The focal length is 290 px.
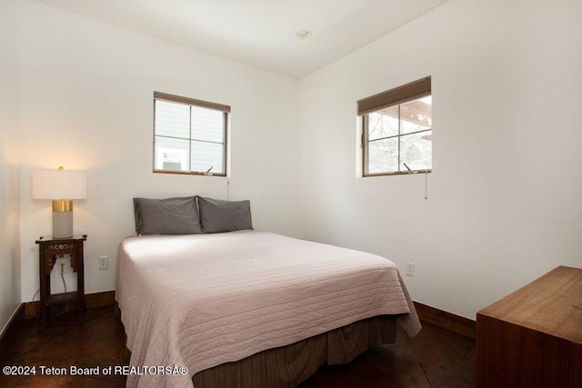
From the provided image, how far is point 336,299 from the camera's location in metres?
1.51

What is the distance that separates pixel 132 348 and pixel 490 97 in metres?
2.67

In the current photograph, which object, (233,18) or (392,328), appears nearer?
(392,328)

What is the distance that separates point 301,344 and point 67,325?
1974mm

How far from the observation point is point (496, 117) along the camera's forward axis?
2049mm

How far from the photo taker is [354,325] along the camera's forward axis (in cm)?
165

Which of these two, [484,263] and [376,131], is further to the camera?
[376,131]

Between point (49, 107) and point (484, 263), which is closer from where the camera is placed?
point (484, 263)

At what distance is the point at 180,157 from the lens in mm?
3156

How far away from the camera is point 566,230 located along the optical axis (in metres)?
1.74

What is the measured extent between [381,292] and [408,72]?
197cm

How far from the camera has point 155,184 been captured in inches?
116

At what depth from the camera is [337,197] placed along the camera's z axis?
10.9ft

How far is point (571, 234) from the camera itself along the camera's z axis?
172 cm

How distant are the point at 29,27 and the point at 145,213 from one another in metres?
1.76

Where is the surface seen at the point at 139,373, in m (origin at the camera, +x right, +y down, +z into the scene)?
(-0.63, 0.74, 1.22)

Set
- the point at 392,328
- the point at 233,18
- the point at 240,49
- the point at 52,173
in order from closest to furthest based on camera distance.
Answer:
the point at 392,328, the point at 52,173, the point at 233,18, the point at 240,49

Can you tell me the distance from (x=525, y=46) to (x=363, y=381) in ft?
7.57

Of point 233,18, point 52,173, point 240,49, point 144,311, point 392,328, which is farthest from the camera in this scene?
point 240,49

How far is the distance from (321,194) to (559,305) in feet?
8.77

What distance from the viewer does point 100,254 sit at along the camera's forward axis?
2.67 meters

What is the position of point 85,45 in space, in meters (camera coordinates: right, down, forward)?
(-1.84, -1.33, 2.62)

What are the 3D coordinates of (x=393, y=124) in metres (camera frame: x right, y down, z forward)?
(0.99, -0.68, 2.85)
